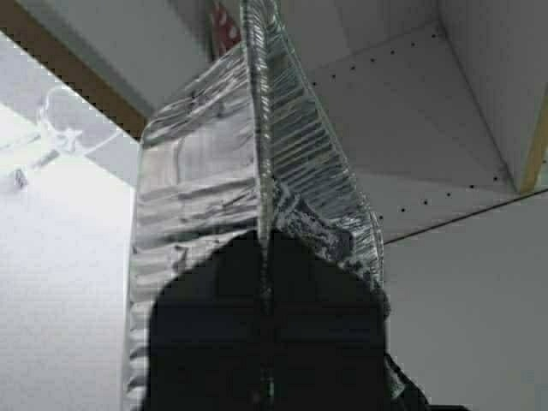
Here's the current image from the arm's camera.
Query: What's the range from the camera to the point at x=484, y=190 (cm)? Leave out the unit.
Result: 71
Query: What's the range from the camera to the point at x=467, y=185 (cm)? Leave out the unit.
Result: 72
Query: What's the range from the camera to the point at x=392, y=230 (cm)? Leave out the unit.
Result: 74
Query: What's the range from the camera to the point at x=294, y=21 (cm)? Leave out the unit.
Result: 79
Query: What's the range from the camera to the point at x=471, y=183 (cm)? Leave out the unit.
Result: 72
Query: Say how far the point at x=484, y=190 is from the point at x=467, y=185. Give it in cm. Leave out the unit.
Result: 2
